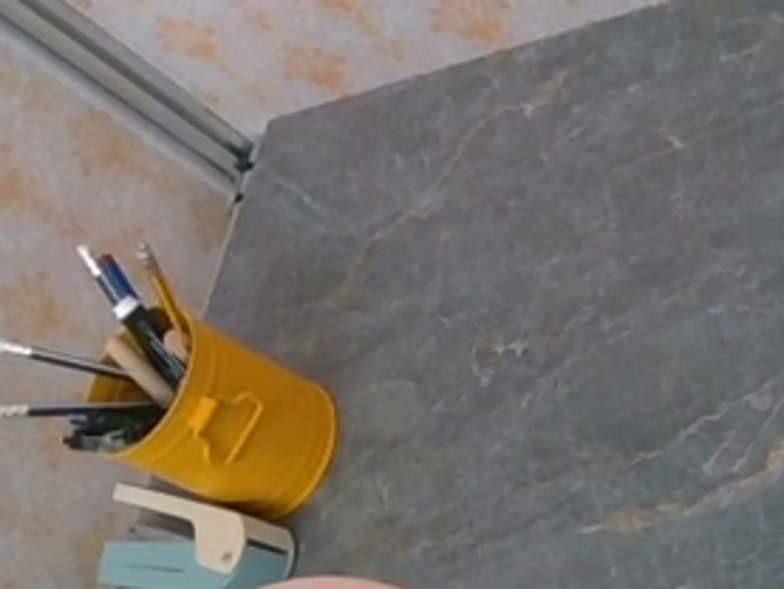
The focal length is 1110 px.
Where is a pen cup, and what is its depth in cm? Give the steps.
Position in the image: (244, 440)
Edges: (204, 496), (264, 359)
Size in the image = sqrt((264 - 204)^2 + (496 - 359)^2) = 150 px
Actual size ≈ 8.4 cm
Depth = focal length * actual size / size in the image = 1110 * 8.4 / 150 = 62.2 cm
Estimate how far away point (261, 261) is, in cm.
79.6
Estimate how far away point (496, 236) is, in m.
0.65
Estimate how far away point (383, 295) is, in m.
0.69
